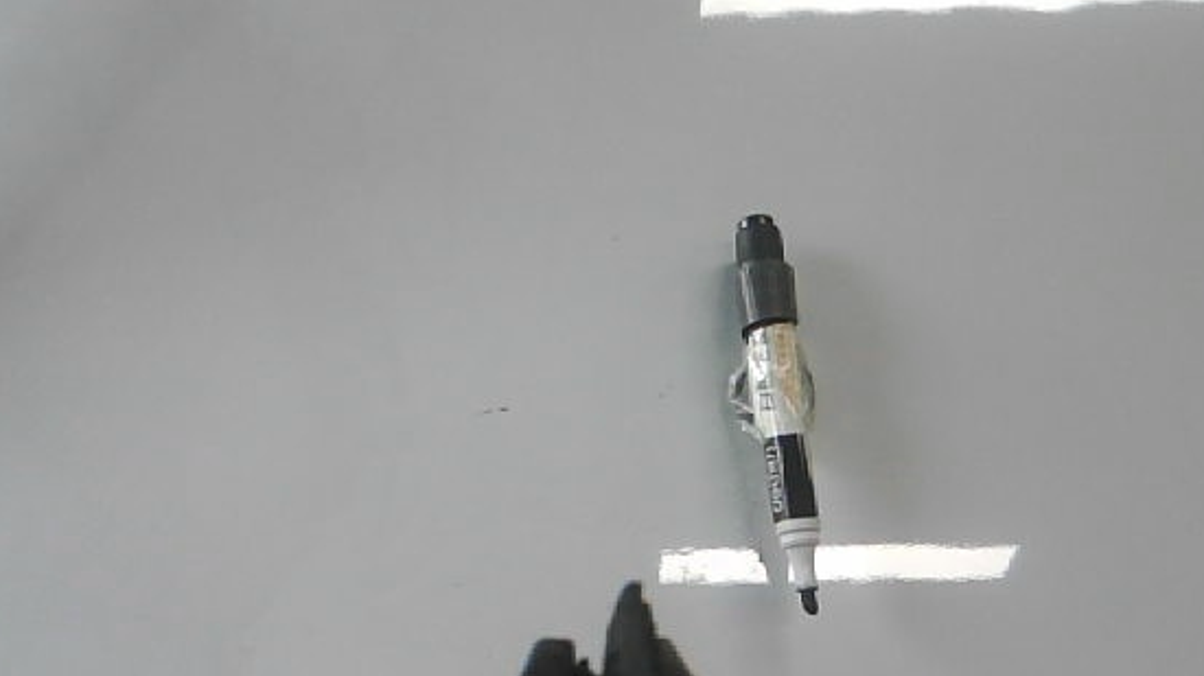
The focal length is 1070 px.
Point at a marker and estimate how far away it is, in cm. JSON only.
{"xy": [773, 397], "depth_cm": 35.5}
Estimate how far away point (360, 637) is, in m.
0.364
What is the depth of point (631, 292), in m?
0.386
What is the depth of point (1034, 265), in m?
0.390
